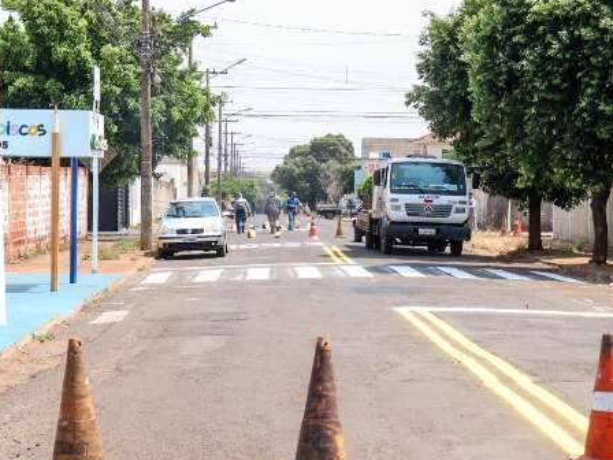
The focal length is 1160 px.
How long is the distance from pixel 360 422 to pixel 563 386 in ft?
7.60

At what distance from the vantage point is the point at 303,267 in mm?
25885

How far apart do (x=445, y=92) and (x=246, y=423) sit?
25600 mm

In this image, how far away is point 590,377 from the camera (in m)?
10.2

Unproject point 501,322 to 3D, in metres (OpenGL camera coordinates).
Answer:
(2.46, -1.16, -14.63)

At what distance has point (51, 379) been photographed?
429 inches

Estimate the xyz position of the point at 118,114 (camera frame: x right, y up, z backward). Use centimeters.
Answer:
(-659, 405, -4052)

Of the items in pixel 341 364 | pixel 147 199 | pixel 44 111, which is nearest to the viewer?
pixel 341 364

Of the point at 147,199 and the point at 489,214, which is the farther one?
the point at 489,214

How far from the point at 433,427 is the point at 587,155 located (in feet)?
60.9

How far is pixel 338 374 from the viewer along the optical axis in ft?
33.9

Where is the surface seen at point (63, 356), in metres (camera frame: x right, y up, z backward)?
(-2.65, -1.38, -12.62)

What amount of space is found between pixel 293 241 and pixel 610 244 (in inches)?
458

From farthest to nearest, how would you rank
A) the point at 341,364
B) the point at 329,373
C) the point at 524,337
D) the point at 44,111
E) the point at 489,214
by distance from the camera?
the point at 489,214 → the point at 44,111 → the point at 524,337 → the point at 341,364 → the point at 329,373

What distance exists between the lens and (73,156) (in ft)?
63.5

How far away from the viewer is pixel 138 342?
519 inches

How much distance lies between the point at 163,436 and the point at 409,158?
25.0 metres

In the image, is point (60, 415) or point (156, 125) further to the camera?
point (156, 125)

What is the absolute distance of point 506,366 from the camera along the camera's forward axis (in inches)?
424

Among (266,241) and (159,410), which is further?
(266,241)

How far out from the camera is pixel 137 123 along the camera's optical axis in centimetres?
4068

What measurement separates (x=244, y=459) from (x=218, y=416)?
1437 mm

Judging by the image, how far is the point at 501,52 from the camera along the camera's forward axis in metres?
25.9
